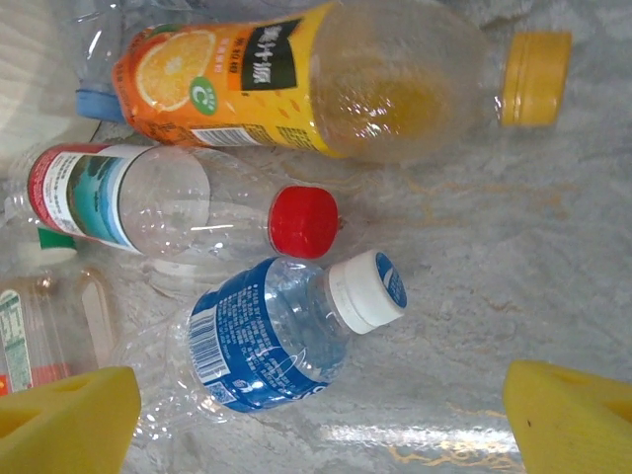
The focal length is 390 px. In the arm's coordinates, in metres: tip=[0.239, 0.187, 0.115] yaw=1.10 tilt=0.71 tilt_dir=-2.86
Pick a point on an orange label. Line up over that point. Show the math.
Orange label: pixel (211, 84)
Where the gripper would land: (430, 322)
Gap right in the image ≈ -0.075 m
Gap up in the image ≈ 0.108 m
Image right, in the arm's axes = (cos(yaw), sin(yaw)) = (cos(1.10), sin(1.10)) = (0.454, 0.891)
Image up, in the arm's axes = (-sin(yaw), cos(yaw)) = (-0.891, 0.454)
Move = gap right * image right + gap up * image up = -0.075 * (0.454, 0.891) + 0.108 * (-0.891, 0.454) = (-0.130, -0.018) m
Goal = tip + move = (0.239, 0.187) + (-0.130, -0.018) = (0.109, 0.169) m
Length of the move = sqrt((-0.130)^2 + (-0.018)^2) = 0.131 m
Lined up to begin with (within 0.02 m)? 0.131 >= 0.02, so no
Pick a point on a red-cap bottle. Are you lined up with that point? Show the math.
Red-cap bottle: pixel (303, 211)
Where the gripper would land: (430, 322)
Gap right in the image ≈ -0.038 m
Gap up in the image ≈ 0.049 m
Image right, in the arm's axes = (cos(yaw), sin(yaw)) = (cos(1.10), sin(1.10)) = (0.454, 0.891)
Image up, in the arm's axes = (-sin(yaw), cos(yaw)) = (-0.891, 0.454)
Move = gap right * image right + gap up * image up = -0.038 * (0.454, 0.891) + 0.049 * (-0.891, 0.454) = (-0.061, -0.012) m
Goal = tip + move = (0.239, 0.187) + (-0.061, -0.012) = (0.178, 0.175) m
Length of the move = sqrt((-0.061)^2 + (-0.012)^2) = 0.062 m
Lined up (within 0.02 m)? 0.062 >= 0.02, so no
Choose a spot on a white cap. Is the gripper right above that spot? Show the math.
White cap: pixel (367, 290)
Where the gripper would land: (430, 322)
Gap right in the image ≈ -0.011 m
Gap up in the image ≈ 0.018 m
Image right, in the arm's axes = (cos(yaw), sin(yaw)) = (cos(1.10), sin(1.10)) = (0.454, 0.891)
Image up, in the arm's axes = (-sin(yaw), cos(yaw)) = (-0.891, 0.454)
Move = gap right * image right + gap up * image up = -0.011 * (0.454, 0.891) + 0.018 * (-0.891, 0.454) = (-0.021, -0.002) m
Goal = tip + move = (0.239, 0.187) + (-0.021, -0.002) = (0.218, 0.185) m
Length of the move = sqrt((-0.021)^2 + (-0.002)^2) = 0.021 m
Lined up (within 0.02 m)? 0.021 >= 0.02, so no
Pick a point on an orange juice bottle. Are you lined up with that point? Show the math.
Orange juice bottle: pixel (369, 79)
Where the gripper would land: (430, 322)
Gap right in the image ≈ -0.004 m
Gap up in the image ≈ 0.094 m
Image right, in the arm's axes = (cos(yaw), sin(yaw)) = (cos(1.10), sin(1.10)) = (0.454, 0.891)
Image up, in the arm's axes = (-sin(yaw), cos(yaw)) = (-0.891, 0.454)
Move = gap right * image right + gap up * image up = -0.004 * (0.454, 0.891) + 0.094 * (-0.891, 0.454) = (-0.086, 0.039) m
Goal = tip + move = (0.239, 0.187) + (-0.086, 0.039) = (0.153, 0.226) m
Length of the move = sqrt((-0.086)^2 + 0.039^2) = 0.094 m
Lined up (within 0.02 m)? 0.094 >= 0.02, so no
